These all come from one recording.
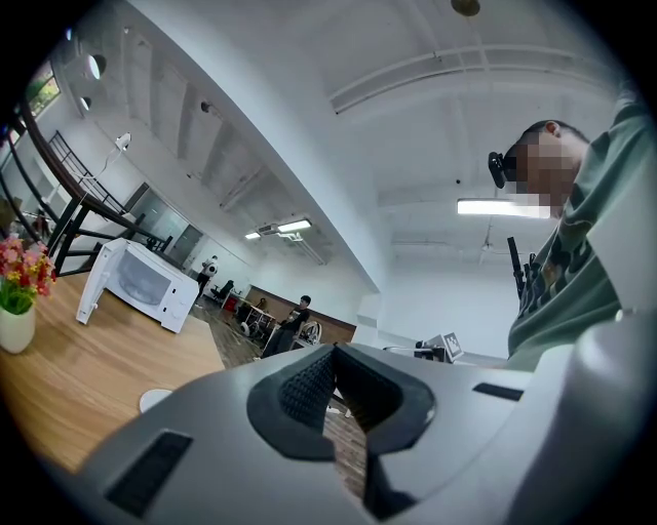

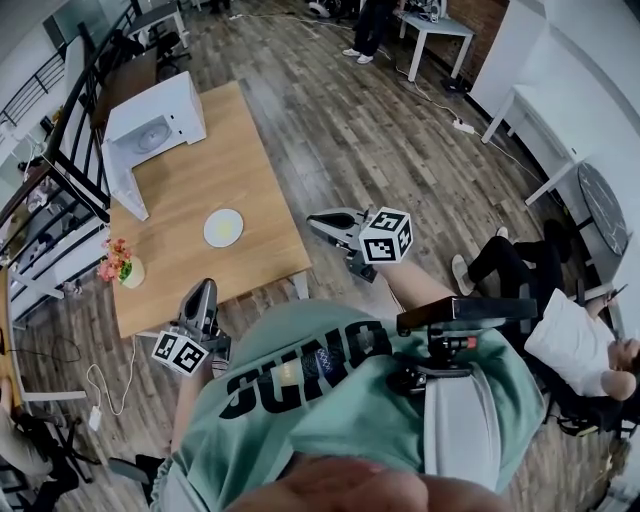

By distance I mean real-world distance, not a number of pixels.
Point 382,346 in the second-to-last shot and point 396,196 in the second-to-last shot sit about 252 centimetres from each other.
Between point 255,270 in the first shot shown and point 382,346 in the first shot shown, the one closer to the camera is point 382,346 in the first shot shown.
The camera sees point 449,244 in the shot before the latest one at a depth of 231 centimetres.
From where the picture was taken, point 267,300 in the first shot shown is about 482 centimetres away.
